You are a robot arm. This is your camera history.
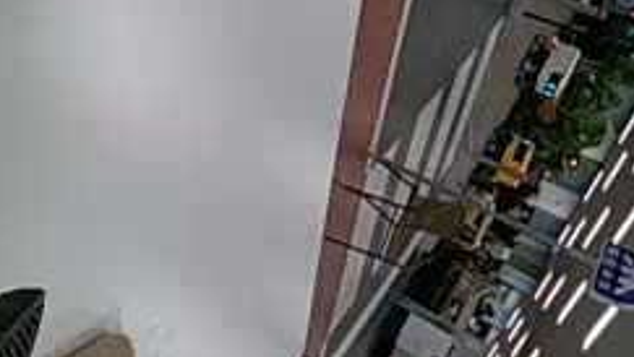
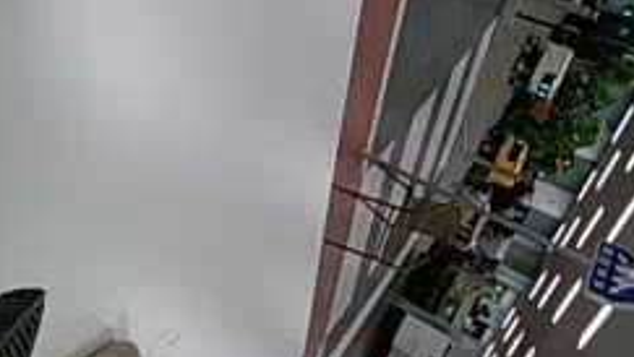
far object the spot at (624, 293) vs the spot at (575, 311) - The spot at (575, 311)
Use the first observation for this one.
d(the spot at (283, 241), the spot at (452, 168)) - 6.5 m
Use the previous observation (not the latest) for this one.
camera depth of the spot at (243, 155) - 0.5 m
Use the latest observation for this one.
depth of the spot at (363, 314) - 6.5 m
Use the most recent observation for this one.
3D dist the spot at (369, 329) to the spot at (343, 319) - 1.7 m
